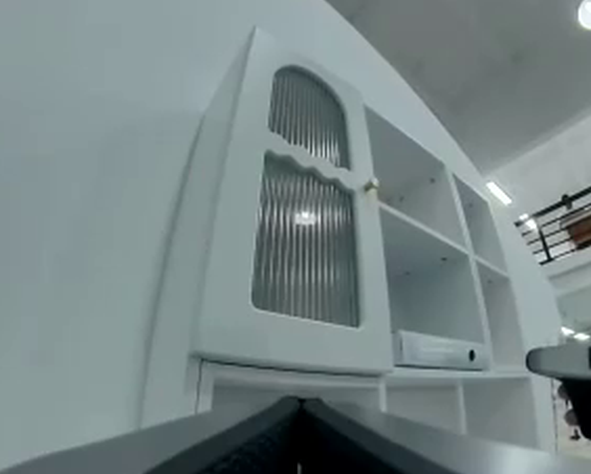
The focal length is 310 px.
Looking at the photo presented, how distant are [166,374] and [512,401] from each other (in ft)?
3.293

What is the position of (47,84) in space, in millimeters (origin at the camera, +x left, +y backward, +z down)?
(547, -559, -342)

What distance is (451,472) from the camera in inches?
2.35

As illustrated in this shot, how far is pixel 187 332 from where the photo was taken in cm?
33.2

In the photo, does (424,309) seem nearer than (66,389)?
No

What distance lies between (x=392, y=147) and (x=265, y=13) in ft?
2.904

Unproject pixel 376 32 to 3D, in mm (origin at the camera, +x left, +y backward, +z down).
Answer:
(-1232, -4316, -3126)

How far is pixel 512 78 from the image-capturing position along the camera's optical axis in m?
4.423

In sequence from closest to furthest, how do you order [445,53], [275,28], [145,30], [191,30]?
[145,30], [191,30], [275,28], [445,53]

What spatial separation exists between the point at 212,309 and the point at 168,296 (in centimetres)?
18.9

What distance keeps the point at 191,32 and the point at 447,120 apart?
5746 millimetres

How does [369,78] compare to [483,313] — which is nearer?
[483,313]

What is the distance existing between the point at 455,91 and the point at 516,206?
312.8cm

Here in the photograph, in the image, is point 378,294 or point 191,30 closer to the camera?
point 378,294

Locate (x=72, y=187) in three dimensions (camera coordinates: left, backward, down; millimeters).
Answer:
(422, -526, -96)

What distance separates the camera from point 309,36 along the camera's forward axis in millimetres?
1362

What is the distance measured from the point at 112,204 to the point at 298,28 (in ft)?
4.103

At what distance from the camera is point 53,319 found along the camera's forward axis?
0.430 meters

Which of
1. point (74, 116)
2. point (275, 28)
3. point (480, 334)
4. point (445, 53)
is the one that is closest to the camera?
point (74, 116)

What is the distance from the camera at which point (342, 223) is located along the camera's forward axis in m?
0.513

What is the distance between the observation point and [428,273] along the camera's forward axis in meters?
0.871

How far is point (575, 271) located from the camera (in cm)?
332.9

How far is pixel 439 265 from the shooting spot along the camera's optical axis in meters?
0.843
